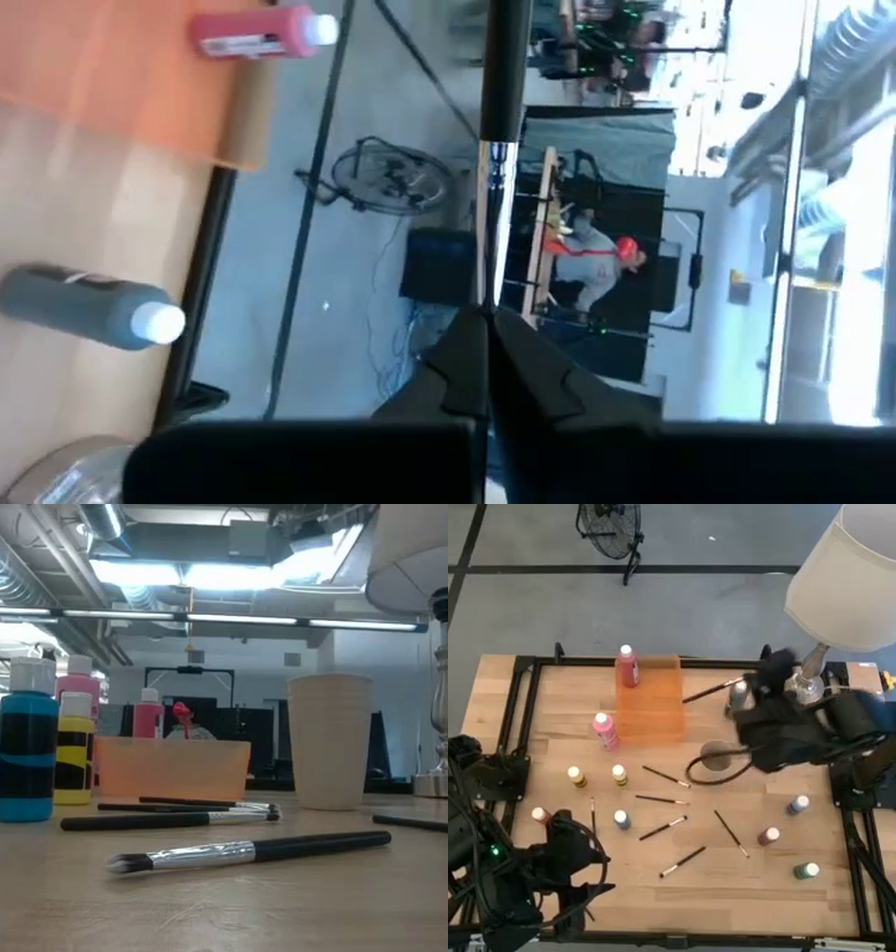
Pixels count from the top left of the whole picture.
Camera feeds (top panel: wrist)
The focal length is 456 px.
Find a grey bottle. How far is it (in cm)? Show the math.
Position in the image: (91, 309)
Edges: (85, 337), (99, 274)
Apparent size = √((99 − 85)² + (337 − 274)²) = 65 px
Physical size ≈ 4.7 cm
Depth = focal length × physical size ÷ apparent size = 456 × 4.7 ÷ 65 = 33.0 cm
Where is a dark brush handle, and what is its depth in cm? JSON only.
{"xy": [501, 70], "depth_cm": 8.5}
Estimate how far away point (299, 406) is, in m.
2.16
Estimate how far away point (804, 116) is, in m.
3.01
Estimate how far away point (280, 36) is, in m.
0.45
